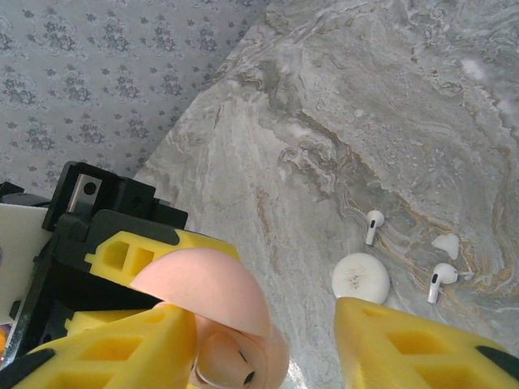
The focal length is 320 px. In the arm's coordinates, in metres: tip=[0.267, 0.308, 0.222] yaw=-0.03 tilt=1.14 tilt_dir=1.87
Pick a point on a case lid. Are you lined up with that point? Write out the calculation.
Case lid: pixel (203, 284)
Spot straight below the gripper: (264, 314)
Gap right in the image ≈ -0.004 m
Gap up in the image ≈ 0.004 m
Image right, in the arm's axes = (cos(yaw), sin(yaw)) = (cos(-0.03), sin(-0.03)) = (1.000, -0.030)
Image up, in the arm's axes = (-sin(yaw), cos(yaw)) = (0.030, 1.000)
Move = gap right × image right + gap up × image up = -0.004 × (1.000, -0.030) + 0.004 × (0.030, 1.000) = (-0.004, 0.004) m
Goal = tip + move = (0.267, 0.308) + (-0.004, 0.004) = (0.263, 0.312) m
Length of the move = √((-0.004)² + 0.004²) = 0.006 m
Lined up (within 0.02 m)? 0.006 < 0.02, so yes
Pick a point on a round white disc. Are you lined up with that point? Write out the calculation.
Round white disc: pixel (361, 277)
Spot straight below the gripper: (264, 314)
Gap right in the image ≈ -0.026 m (measured in the arm's xy plane; from this camera angle, the point appears right of the landing spot)
Gap up in the image ≈ 0.067 m
Image right, in the arm's axes = (cos(yaw), sin(yaw)) = (cos(-0.03), sin(-0.03)) = (1.000, -0.030)
Image up, in the arm's axes = (-sin(yaw), cos(yaw)) = (0.030, 1.000)
Move = gap right × image right + gap up × image up = -0.026 × (1.000, -0.030) + 0.067 × (0.030, 1.000) = (-0.024, 0.068) m
Goal = tip + move = (0.267, 0.308) + (-0.024, 0.068) = (0.243, 0.376) m
Length of the move = √((-0.024)² + 0.068²) = 0.072 m
Lined up (within 0.02 m)? 0.072 ≥ 0.02, so no
